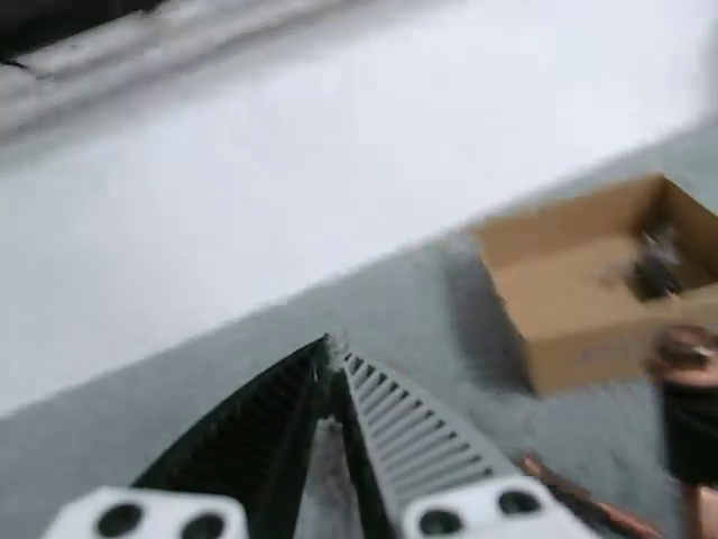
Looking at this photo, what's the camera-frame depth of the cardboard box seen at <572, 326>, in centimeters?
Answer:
approx. 31.1 centimeters
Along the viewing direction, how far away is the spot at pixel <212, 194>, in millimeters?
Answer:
approx. 470 millimeters
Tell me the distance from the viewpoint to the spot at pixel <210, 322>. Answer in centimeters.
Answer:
approx. 50.6 centimeters
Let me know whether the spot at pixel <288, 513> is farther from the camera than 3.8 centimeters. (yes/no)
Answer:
yes
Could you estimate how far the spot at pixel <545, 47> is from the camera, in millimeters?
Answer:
approx. 488 millimeters
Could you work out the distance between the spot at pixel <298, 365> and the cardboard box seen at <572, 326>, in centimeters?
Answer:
approx. 24.0 centimeters
